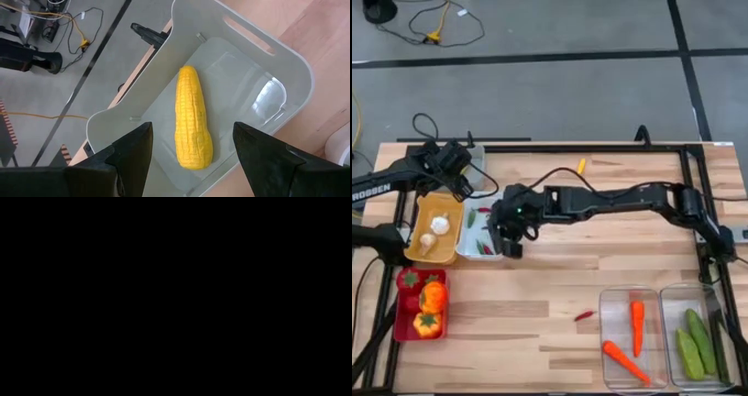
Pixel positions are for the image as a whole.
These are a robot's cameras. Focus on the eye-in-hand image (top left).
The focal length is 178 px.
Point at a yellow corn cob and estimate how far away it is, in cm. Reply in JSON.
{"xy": [191, 117], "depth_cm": 19.7}
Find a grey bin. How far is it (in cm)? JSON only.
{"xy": [284, 72], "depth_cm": 15.4}
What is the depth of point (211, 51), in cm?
22.7
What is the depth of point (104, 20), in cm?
169.9
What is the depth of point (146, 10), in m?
1.444
